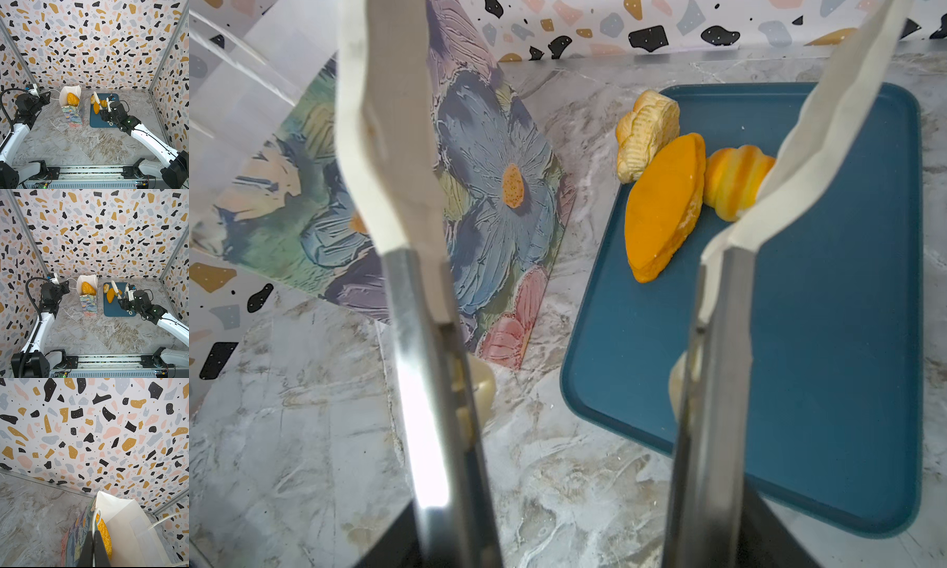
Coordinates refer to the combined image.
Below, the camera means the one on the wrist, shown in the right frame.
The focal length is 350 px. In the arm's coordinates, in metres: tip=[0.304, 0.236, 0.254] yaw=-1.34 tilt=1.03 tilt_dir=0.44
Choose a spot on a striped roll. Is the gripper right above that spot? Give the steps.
Striped roll: at (734, 181)
Spot straight below the gripper: (677, 464)
Error right in the image ≈ 0.086 m
Error up in the image ≈ 0.208 m
Image right, in the arm's axes = (cos(yaw), sin(yaw)) = (cos(-1.34), sin(-1.34)) = (0.229, -0.973)
Image up, in the arm's axes = (-sin(yaw), cos(yaw)) = (0.973, 0.229)
Move = error right × image right + error up × image up = 0.086 × (0.229, -0.973) + 0.208 × (0.973, 0.229) = (0.222, -0.036) m
Target = tip + move = (0.304, 0.236) + (0.222, -0.036) = (0.526, 0.200) m
Length of the move = √(0.222² + (-0.036)²) = 0.225 m
Lined up (within 0.02 m)? 0.225 ≥ 0.02, so no
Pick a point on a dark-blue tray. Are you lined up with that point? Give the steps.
Dark-blue tray: at (824, 375)
Spot straight below the gripper: (677, 464)
Error right in the image ≈ 0.122 m
Error up in the image ≈ 0.057 m
Image right, in the arm's axes = (cos(yaw), sin(yaw)) = (cos(-1.34), sin(-1.34)) = (0.229, -0.973)
Image up, in the arm's axes = (-sin(yaw), cos(yaw)) = (0.973, 0.229)
Move = error right × image right + error up × image up = 0.122 × (0.229, -0.973) + 0.057 × (0.973, 0.229) = (0.083, -0.106) m
Target = tip + move = (0.304, 0.236) + (0.083, -0.106) = (0.387, 0.130) m
Length of the move = √(0.083² + (-0.106)²) = 0.135 m
Lined up (within 0.02 m)? 0.135 ≥ 0.02, so no
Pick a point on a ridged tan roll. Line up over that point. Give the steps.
Ridged tan roll: at (644, 135)
Spot straight below the gripper: (677, 464)
Error right in the image ≈ 0.013 m (measured in the arm's xy plane; from this camera angle, the point appears left of the landing spot)
Error up in the image ≈ 0.258 m
Image right, in the arm's axes = (cos(yaw), sin(yaw)) = (cos(-1.34), sin(-1.34)) = (0.229, -0.973)
Image up, in the arm's axes = (-sin(yaw), cos(yaw)) = (0.973, 0.229)
Move = error right × image right + error up × image up = 0.013 × (0.229, -0.973) + 0.258 × (0.973, 0.229) = (0.254, 0.046) m
Target = tip + move = (0.304, 0.236) + (0.254, 0.046) = (0.558, 0.282) m
Length of the move = √(0.254² + 0.046²) = 0.258 m
Lined up before moving (within 0.02 m)? 0.258 ≥ 0.02, so no
